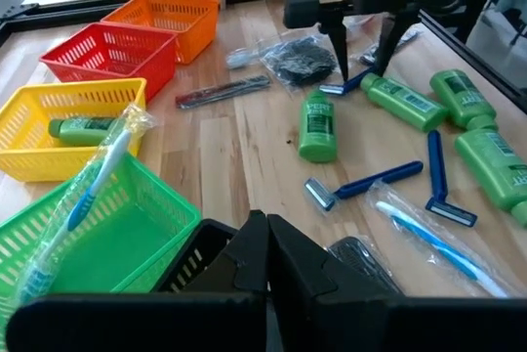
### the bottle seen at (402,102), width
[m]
approximately 0.034 metres

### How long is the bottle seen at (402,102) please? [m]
approximately 0.100 metres

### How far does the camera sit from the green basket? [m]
approximately 0.273 metres

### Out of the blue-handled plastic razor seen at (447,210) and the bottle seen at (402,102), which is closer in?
the blue-handled plastic razor

